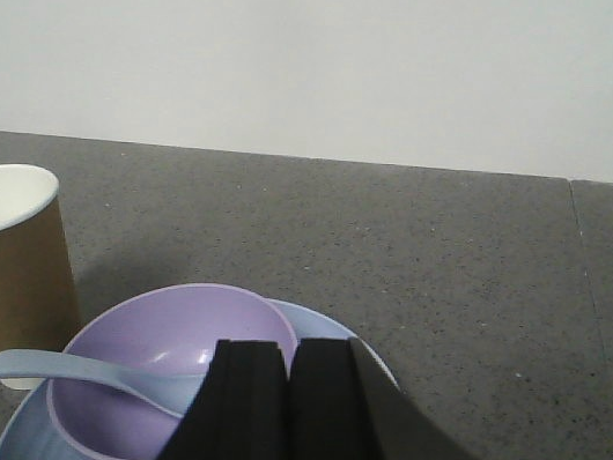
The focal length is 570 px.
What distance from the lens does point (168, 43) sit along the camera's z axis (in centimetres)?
65.0

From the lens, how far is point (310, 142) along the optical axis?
0.664 m

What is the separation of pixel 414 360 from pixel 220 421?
0.321 metres

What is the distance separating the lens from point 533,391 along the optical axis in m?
0.366

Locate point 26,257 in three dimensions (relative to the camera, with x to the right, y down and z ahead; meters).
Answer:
(-0.164, 0.016, 0.333)

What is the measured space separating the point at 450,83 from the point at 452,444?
0.550m

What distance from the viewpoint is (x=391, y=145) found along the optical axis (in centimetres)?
63.7

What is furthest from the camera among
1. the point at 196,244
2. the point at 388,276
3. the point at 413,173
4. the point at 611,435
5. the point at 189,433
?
the point at 413,173

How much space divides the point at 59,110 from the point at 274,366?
73.7 cm

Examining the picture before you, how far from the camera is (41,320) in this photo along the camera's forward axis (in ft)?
1.183

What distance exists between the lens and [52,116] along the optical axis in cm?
75.0

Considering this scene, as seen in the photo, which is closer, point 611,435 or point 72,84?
point 611,435

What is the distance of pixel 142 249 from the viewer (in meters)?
0.518

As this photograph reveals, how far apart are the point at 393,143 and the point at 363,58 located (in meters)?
0.099

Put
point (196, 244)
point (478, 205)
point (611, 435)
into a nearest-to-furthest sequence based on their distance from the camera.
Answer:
point (611, 435) → point (196, 244) → point (478, 205)

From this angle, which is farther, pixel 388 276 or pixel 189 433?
pixel 388 276

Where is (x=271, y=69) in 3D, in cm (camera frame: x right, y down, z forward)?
(-3.9, -17.7, 63.2)

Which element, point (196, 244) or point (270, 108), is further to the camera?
point (270, 108)

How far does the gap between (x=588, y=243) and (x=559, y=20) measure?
20.4 cm

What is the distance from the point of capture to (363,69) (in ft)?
1.980

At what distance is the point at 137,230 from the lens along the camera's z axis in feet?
1.791

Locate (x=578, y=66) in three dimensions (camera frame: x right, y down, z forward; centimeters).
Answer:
(25.2, -15.2, 54.5)

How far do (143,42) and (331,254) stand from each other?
35.5cm
